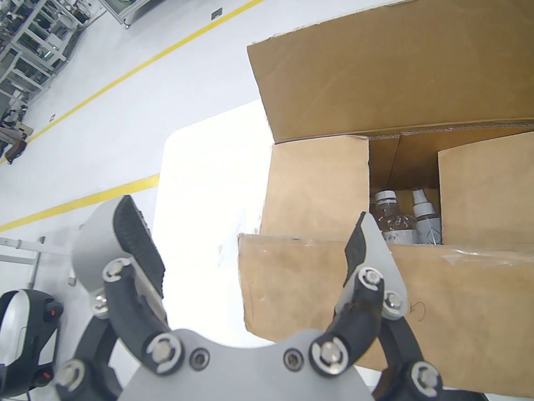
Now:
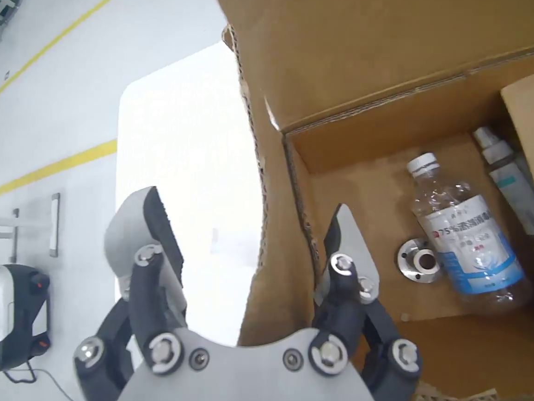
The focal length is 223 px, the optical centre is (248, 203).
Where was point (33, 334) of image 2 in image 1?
[39, 363]
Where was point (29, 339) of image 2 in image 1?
[34, 368]
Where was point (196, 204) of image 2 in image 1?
[225, 232]
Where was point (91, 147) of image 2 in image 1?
[122, 184]
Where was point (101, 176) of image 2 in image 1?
hidden
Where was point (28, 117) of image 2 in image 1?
[68, 155]
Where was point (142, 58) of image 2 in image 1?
[176, 111]
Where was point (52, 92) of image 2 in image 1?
[93, 135]
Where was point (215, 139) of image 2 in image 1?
[245, 178]
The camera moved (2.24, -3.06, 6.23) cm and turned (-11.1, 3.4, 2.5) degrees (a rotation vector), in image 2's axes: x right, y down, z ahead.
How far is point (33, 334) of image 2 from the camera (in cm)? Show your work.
In image 1: (39, 363)
Lens distortion: too large to triangulate
Depth by eye ≈ 139.2 cm
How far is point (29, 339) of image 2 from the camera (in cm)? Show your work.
In image 1: (34, 368)
Lens distortion: too large to triangulate
Depth by eye ≈ 133.5 cm
